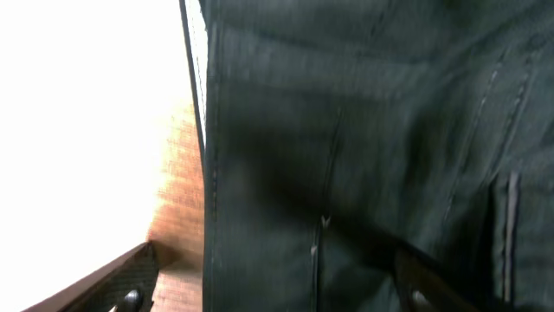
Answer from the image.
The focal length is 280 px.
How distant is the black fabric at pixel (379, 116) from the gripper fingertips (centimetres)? Roughly 5.7 cm.
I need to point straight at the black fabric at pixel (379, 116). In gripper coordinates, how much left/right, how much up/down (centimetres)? Right 3.2 cm; up 4.5 cm.
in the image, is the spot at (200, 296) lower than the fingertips Yes.
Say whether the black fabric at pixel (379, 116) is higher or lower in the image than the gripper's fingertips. Higher.
